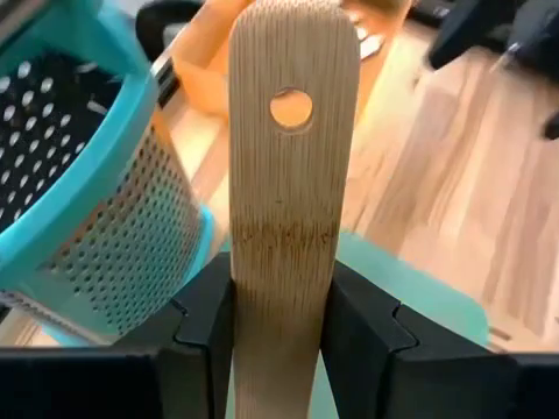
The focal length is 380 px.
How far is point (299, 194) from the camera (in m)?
0.077
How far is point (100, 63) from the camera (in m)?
0.159
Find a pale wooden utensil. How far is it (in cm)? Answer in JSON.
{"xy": [292, 38], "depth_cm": 6.6}
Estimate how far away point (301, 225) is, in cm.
8.0
